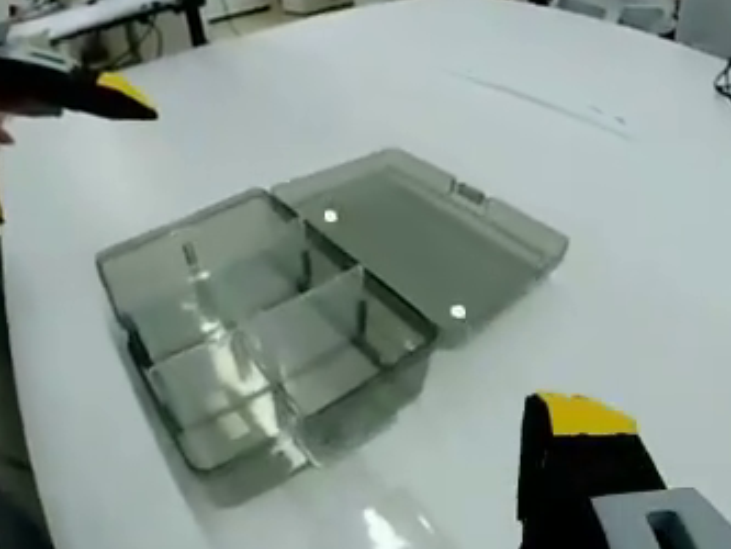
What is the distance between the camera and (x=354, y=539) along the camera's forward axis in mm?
174

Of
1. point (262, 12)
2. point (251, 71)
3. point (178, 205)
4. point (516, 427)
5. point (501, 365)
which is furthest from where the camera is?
point (262, 12)

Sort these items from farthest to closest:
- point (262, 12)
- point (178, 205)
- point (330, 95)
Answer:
point (262, 12) → point (330, 95) → point (178, 205)

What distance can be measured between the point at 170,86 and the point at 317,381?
55.4 cm

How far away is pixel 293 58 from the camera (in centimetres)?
66.0

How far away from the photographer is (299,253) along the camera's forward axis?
28.0 centimetres

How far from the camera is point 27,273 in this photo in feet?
0.96

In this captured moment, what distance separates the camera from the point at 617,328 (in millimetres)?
252

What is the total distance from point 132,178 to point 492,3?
3.209ft

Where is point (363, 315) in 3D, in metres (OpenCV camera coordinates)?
(-0.001, 0.021, 0.241)

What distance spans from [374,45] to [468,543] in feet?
2.33

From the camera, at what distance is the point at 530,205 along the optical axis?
345 millimetres

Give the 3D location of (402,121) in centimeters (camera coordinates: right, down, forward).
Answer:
(4.2, -15.5, 46.5)

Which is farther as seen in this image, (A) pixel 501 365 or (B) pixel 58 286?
(B) pixel 58 286

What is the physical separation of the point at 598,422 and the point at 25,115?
359 millimetres

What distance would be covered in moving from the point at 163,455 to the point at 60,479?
56 millimetres

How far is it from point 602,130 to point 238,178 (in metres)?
0.38

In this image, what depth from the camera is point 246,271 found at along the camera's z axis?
0.30 m

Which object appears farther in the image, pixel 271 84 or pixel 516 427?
pixel 271 84

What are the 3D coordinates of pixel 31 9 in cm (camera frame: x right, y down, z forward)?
(-247.3, -197.0, 242.3)

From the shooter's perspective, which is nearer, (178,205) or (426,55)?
(178,205)

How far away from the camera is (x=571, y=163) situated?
39.1 centimetres

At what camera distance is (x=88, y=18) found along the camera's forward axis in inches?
27.94
